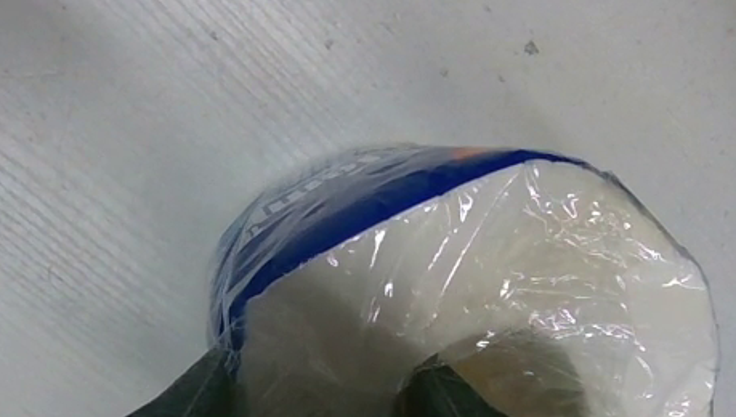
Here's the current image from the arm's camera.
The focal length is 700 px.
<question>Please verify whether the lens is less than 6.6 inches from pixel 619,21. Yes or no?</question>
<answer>No.</answer>
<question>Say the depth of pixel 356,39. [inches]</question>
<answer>9.1</answer>
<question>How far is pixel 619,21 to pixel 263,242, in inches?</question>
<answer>6.8</answer>
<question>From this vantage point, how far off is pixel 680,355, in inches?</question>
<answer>5.4</answer>
